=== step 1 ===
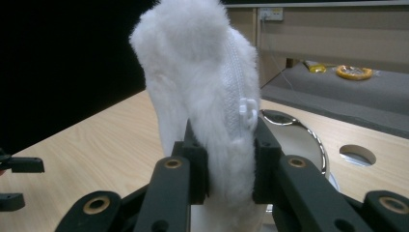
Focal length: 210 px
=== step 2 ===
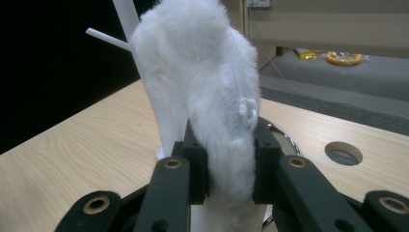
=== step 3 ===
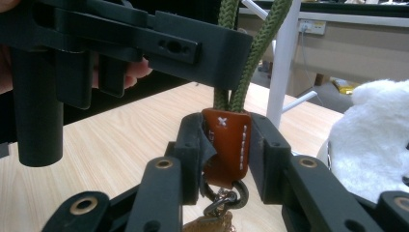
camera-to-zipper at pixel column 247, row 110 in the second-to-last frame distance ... 8.1 cm
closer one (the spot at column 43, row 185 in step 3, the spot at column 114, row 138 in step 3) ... the spot at column 43, row 185 in step 3
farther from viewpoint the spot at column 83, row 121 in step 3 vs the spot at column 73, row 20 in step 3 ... the spot at column 83, row 121 in step 3
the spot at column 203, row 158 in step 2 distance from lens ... 7.9 cm
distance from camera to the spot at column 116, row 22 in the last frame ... 7.6 cm
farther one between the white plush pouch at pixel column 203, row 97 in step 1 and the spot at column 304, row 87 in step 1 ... the spot at column 304, row 87 in step 1
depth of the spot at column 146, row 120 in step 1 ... 49.0 cm
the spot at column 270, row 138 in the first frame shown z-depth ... 8.2 cm
